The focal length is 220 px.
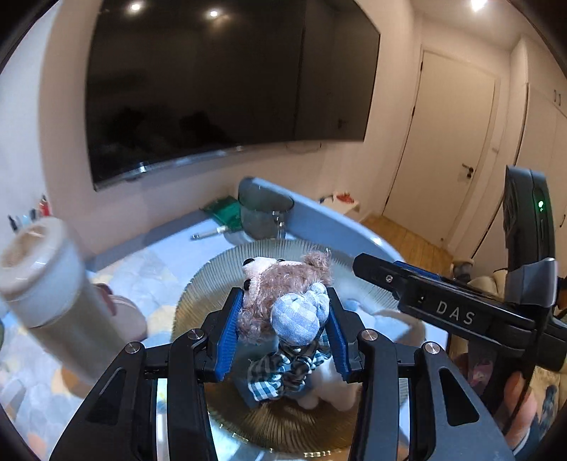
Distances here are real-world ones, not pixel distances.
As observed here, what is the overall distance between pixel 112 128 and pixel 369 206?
237.8cm

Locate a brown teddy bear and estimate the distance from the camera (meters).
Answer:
(283,297), 0.093 meters

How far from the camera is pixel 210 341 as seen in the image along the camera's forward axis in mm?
71

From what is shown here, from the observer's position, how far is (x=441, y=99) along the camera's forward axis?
138.2 cm

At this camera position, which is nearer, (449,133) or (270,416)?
(270,416)

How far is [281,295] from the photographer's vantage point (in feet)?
0.320

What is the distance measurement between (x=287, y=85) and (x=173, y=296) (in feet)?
1.506

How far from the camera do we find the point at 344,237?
0.411 meters

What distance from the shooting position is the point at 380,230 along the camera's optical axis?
2.422m

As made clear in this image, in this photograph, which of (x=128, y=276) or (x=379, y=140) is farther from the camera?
(x=379, y=140)

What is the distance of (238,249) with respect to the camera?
11.70 inches

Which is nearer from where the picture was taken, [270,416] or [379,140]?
[270,416]

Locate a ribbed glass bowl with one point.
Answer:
[212, 280]

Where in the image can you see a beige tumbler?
[54, 290]

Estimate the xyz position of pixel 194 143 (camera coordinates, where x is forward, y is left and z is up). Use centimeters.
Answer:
(30.3, 13.7, 14.6)

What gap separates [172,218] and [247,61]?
36.1 cm

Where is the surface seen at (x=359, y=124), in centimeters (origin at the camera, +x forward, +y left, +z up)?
(75.6, -31.3, 45.0)

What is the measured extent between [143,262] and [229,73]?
1.153 ft

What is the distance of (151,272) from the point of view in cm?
31.1

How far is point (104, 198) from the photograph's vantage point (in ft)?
0.968
